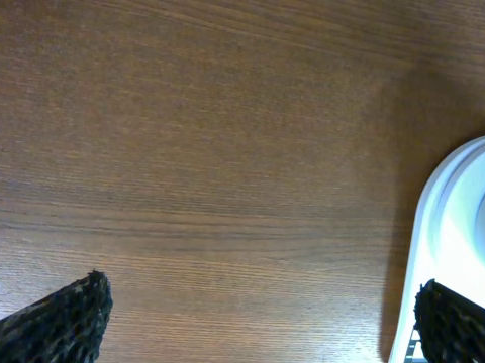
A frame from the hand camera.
How far past the fingertips, in the pointing direction, is the scale at (445, 260), in mm? Roughly is fine. Answer in a sentence.
The fingertips would draw level with the scale at (445, 260) after a forward move of 133 millimetres.

The scale at (445, 260) sits on which side of the fingers, left or right? Answer in a sentence.
To reach the scale at (445, 260), the hand has to go right.

